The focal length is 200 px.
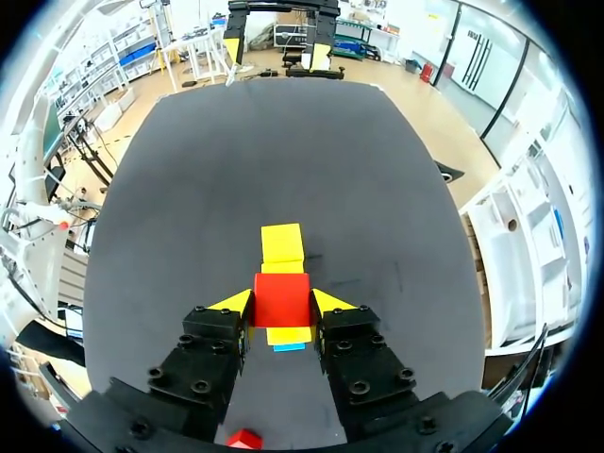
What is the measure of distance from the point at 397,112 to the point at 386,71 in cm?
354.1

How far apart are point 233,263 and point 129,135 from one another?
2.479 metres

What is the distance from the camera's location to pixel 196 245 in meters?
0.236

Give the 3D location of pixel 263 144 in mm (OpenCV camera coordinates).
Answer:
(-43, -128, 321)

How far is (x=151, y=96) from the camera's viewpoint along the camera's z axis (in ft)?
6.658

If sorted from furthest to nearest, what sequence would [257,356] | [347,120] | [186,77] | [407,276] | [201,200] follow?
[186,77]
[347,120]
[201,200]
[407,276]
[257,356]

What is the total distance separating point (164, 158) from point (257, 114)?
0.202 metres

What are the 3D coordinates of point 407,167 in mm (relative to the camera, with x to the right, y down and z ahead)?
(218, -97, 313)

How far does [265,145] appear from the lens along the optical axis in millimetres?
320

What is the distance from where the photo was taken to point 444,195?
29.0cm

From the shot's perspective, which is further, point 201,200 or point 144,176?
point 144,176

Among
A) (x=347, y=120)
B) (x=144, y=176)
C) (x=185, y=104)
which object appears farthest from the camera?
(x=185, y=104)

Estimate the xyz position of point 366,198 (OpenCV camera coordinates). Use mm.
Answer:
(114, -31, 277)

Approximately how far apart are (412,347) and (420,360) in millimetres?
26

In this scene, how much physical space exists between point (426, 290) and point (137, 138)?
63.5 cm

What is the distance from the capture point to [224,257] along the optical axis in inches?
9.14

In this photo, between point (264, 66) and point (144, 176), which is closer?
point (144, 176)

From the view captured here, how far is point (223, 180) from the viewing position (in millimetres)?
284

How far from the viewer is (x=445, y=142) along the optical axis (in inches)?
64.83

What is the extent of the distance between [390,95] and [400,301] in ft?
9.079

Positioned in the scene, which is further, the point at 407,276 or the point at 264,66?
the point at 264,66

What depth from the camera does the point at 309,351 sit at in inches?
7.26

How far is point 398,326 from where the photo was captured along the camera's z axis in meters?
0.195
